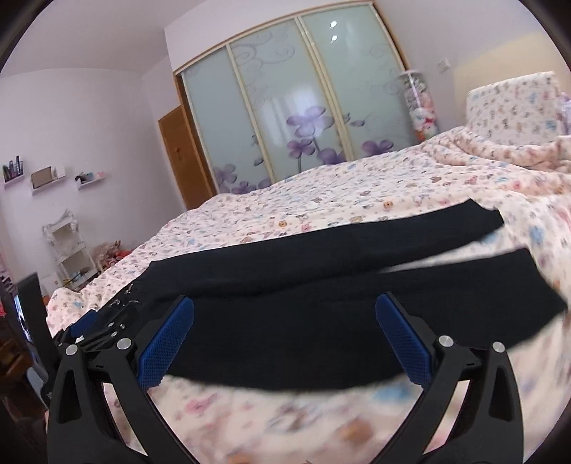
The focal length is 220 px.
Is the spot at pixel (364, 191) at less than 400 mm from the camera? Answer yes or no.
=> no
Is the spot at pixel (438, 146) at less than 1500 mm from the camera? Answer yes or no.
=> yes
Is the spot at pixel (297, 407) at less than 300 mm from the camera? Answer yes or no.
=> yes
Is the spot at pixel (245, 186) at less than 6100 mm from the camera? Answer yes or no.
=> yes
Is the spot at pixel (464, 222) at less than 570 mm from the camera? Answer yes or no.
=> yes
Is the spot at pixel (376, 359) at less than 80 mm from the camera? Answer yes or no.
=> no
